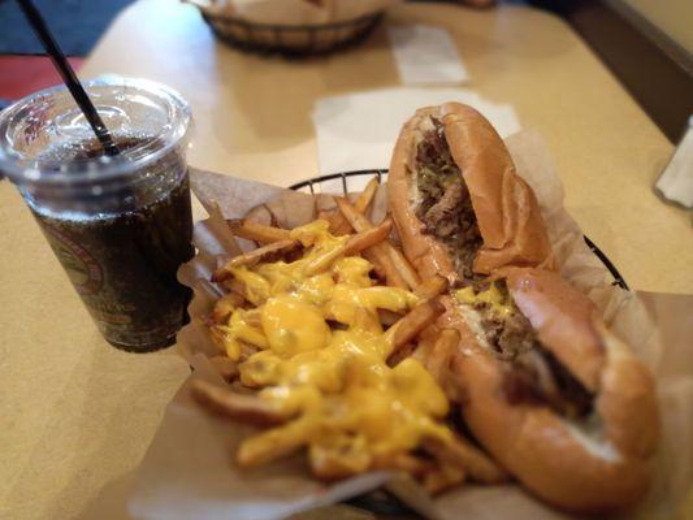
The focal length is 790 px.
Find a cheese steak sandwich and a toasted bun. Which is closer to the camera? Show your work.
Cheese steak sandwich: at (518, 321), depth ~ 41.4 cm
Toasted bun: at (540, 430), depth ~ 35.5 cm
Compare the depths: 35.5 < 41.4
Answer: toasted bun
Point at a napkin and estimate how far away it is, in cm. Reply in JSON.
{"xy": [425, 55], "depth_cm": 80.4}
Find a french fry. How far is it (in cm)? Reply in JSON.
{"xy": [234, 404], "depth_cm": 34.3}
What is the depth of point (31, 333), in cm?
47.9
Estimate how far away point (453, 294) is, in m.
0.45
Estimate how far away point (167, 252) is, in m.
0.45
